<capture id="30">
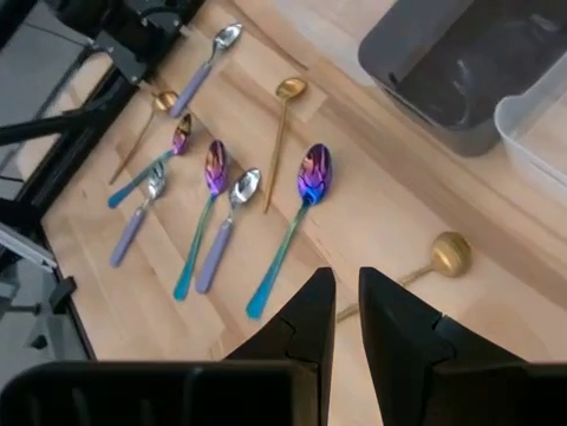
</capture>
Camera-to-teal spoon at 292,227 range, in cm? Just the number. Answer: 42.9
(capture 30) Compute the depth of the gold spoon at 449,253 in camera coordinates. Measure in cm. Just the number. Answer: 32.3
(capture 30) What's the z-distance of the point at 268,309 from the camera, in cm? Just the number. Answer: 42.3
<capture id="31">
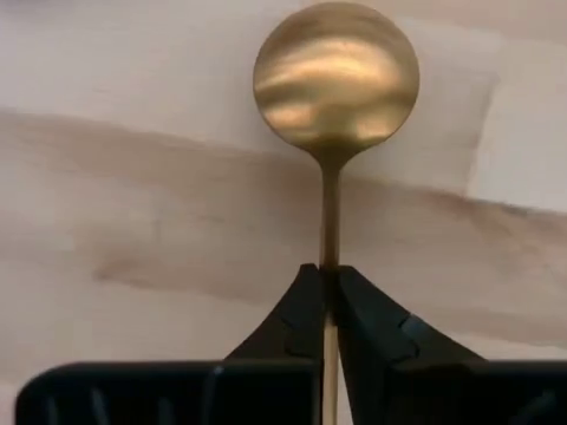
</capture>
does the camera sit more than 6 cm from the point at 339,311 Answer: Yes.
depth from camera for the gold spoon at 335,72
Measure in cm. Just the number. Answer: 9.0
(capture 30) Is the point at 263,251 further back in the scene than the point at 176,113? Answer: No.
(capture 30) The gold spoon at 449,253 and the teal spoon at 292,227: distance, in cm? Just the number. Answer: 17.2
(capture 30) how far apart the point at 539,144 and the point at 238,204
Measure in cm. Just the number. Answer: 32.3
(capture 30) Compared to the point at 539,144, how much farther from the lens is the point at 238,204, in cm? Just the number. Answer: 15.6
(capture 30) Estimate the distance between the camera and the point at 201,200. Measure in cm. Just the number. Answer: 51.3
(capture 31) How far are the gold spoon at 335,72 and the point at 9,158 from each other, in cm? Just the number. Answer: 10.0
